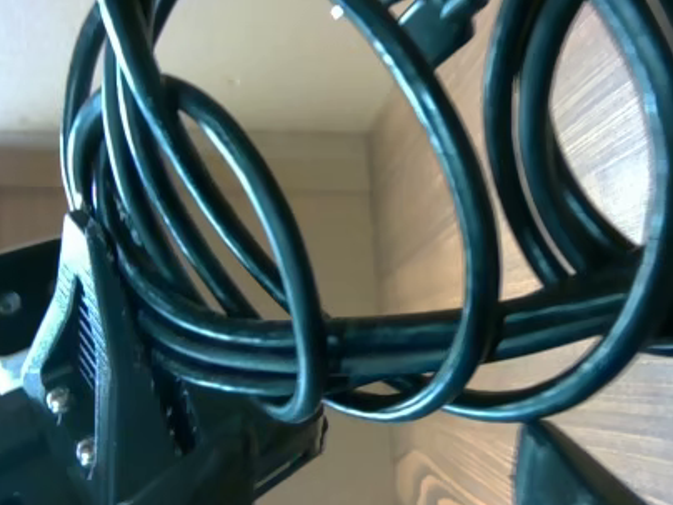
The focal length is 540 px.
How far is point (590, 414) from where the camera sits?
1.275ft

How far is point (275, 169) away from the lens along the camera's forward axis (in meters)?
0.98

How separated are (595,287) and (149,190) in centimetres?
9.1

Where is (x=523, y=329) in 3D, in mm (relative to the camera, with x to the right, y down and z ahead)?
(32, 13, 89)

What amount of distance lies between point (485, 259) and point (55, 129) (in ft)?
3.23

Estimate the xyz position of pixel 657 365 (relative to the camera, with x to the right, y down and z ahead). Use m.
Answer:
(0.203, 0.072, 0.322)

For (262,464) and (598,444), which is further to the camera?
(598,444)

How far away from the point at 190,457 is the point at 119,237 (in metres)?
0.07

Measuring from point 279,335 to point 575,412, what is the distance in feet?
1.22

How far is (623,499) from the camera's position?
62 millimetres

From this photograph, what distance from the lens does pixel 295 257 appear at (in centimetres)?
10.1

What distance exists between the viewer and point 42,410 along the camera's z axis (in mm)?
167

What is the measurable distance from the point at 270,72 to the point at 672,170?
760 millimetres

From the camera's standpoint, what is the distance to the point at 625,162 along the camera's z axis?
1.119 feet

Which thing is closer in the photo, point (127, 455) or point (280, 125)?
point (127, 455)

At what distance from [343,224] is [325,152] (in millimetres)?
135

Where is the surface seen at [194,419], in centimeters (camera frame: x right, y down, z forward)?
(-3.7, 4.4, 14.8)

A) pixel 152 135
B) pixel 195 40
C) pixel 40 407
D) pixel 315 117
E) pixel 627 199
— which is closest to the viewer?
pixel 152 135

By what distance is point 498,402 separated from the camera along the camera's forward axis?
0.10 meters

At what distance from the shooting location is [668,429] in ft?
1.03

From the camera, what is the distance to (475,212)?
0.271 ft

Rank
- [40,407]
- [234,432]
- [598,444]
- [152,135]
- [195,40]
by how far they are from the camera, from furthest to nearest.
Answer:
[195,40] > [598,444] > [40,407] > [152,135] > [234,432]

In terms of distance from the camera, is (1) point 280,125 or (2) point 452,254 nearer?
(2) point 452,254
